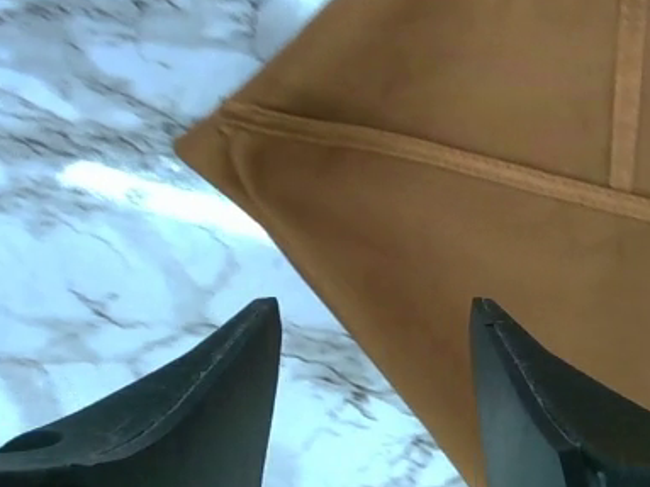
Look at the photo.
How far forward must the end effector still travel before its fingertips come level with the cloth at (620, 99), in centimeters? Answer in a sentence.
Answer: Projected onto the approach axis, the distance from the fingertips to the cloth at (620, 99) comes to 9.2 centimeters.
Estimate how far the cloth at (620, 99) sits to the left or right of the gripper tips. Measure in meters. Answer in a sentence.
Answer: The left/right gap between the gripper fingers and the cloth at (620, 99) measures 0.079 meters to the right.
